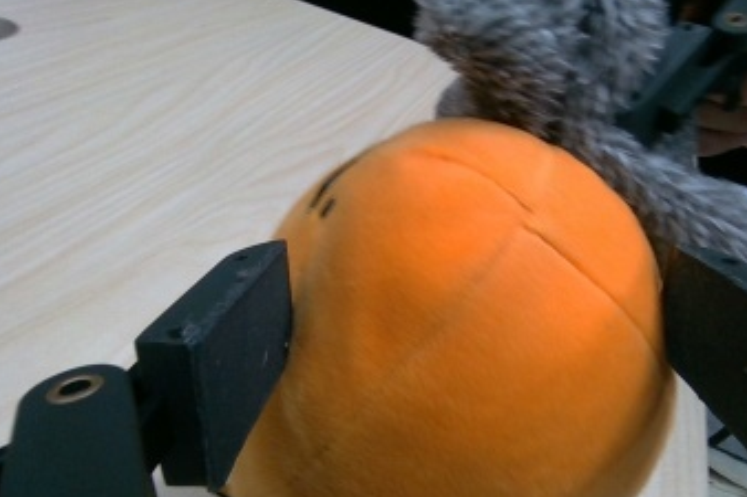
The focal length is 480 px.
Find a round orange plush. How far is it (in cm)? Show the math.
Location: (476, 385)
Edges: (295, 310), (657, 310)
Apparent size = 657 - 295 = 362 px
Actual size ~ 6.9 cm
Depth = focal length * actual size / apparent size = 480 * 6.9 / 362 = 9.1 cm
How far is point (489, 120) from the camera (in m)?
0.11
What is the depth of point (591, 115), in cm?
10.8
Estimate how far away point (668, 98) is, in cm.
11.5
